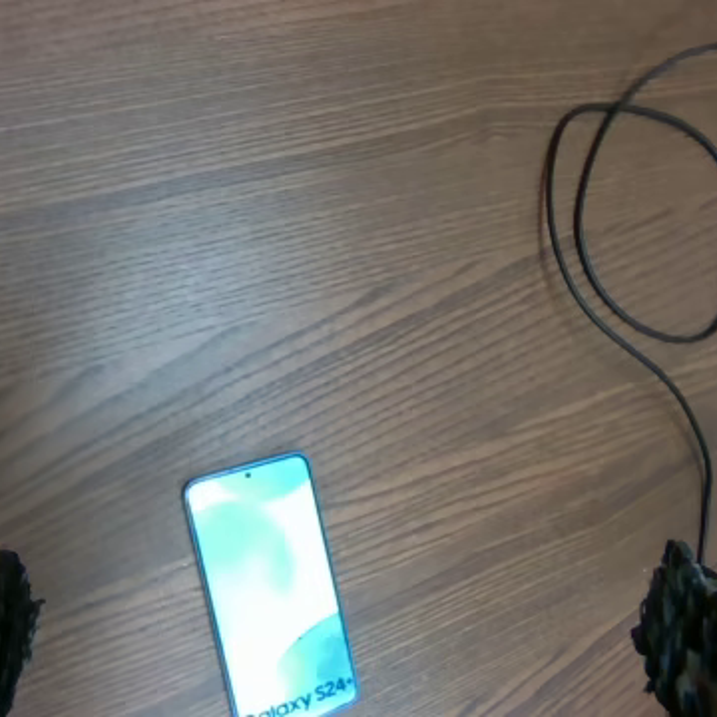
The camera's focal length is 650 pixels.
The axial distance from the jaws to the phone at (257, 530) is 22.4 centimeters.
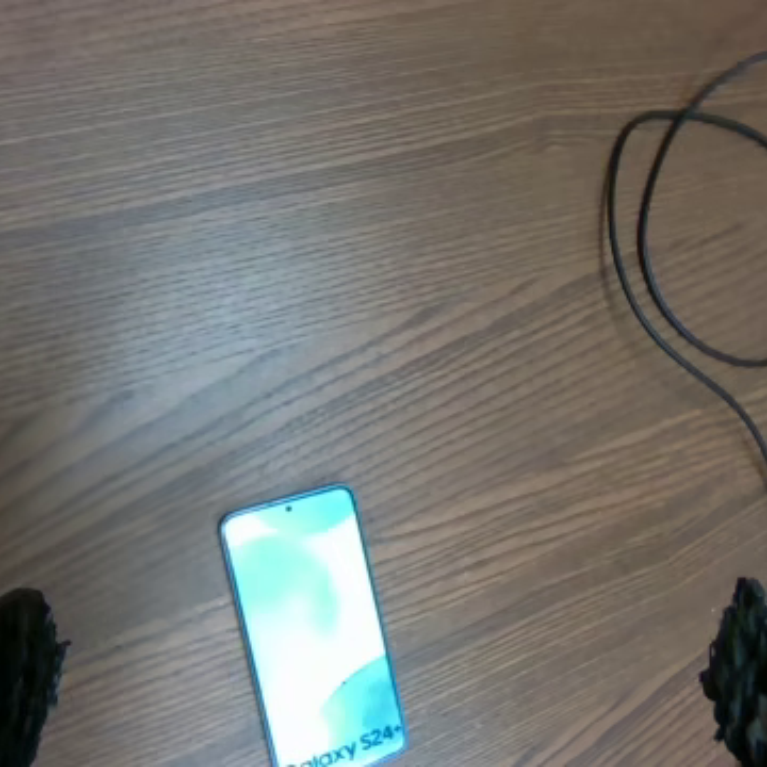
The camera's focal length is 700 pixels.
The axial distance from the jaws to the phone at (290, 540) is 23.1 centimeters.
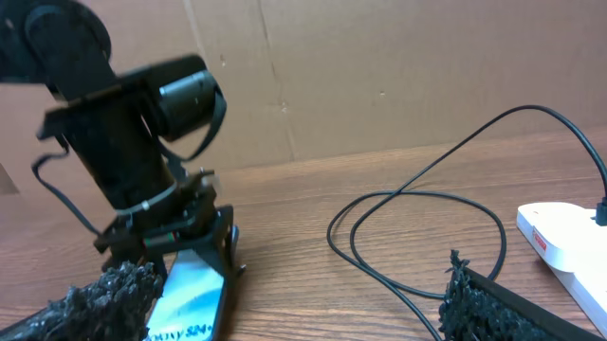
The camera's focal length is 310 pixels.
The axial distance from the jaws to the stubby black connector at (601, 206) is 16.0 centimeters.
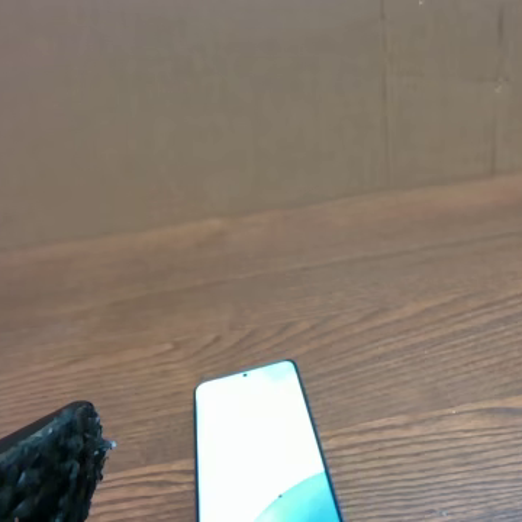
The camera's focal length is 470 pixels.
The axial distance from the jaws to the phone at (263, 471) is 11.8 centimeters.
